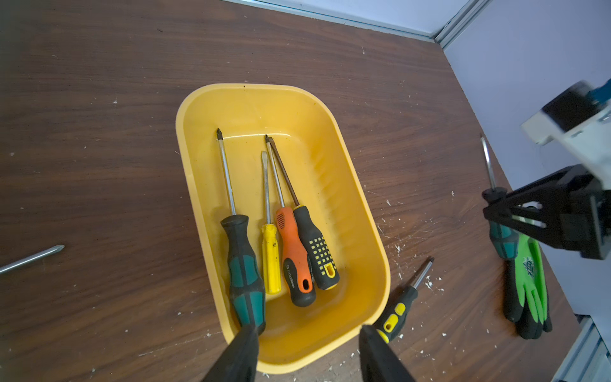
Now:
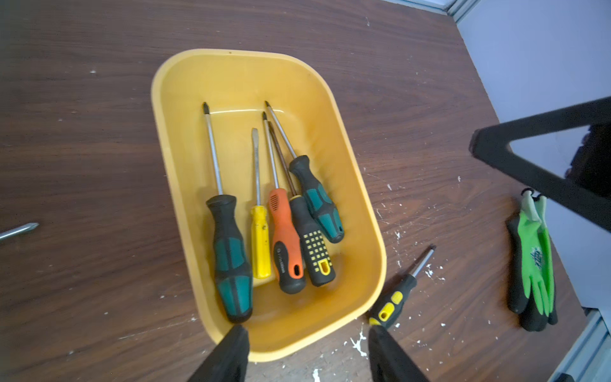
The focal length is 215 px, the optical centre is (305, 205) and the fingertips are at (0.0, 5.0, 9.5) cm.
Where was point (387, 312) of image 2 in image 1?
[391, 324]
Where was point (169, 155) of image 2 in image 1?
[192, 181]
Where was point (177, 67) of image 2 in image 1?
[198, 99]
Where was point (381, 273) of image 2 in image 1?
[386, 286]
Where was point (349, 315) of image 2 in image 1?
[357, 327]
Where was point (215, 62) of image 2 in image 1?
[231, 94]
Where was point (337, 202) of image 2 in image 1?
[341, 218]
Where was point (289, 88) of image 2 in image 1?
[295, 115]
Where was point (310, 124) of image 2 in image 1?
[314, 147]
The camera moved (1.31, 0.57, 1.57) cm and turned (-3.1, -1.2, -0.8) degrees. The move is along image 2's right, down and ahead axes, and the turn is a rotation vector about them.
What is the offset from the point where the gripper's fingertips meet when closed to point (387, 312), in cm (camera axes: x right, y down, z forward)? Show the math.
In image 1: (391, 324)
Lens distortion: small
With the camera's turn undone = (391, 324) rotated by (3.1, 1.2, 0.8) degrees = (392, 311)
Disparity in x = 392 - 387 = 5 px, too small to triangulate
Estimated depth ≈ 24.3 cm
Right of the camera ≈ 9.3 cm
Down from the camera ≈ 11.3 cm
From the fingertips = (right, down, depth) - fingertips = (9.3, 11.3, 24.3) - (0.0, 5.0, 9.5) = (9.3, 6.3, 14.8) cm
Is that point where the fingertips would close? no
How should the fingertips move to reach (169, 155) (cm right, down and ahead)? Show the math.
In image 1: (192, 181)
Lens distortion: small
With the camera's turn undone = (192, 181) rotated by (3.1, 1.2, 0.8) degrees = (197, 168)
Disparity in x = 197 - 169 = 28 px
Pixels from centre = 197 - 305 = -108 px
Depth = (focal length × move right - pixels from centre × move ahead) / disparity = (215 × 1.31 - (-108) × 1.57) / 28 = (281.65 - (-169.56)) / 28 = 451.21 / 28 = 16.1 cm
Right of the camera ≈ -10.3 cm
Down from the camera ≈ -3.5 cm
From the fingertips = (right, down, depth) - fingertips = (-10.3, -3.5, 16.1) - (0.0, 5.0, 9.5) = (-10.3, -8.5, 6.6) cm
Is that point where the fingertips would close? no
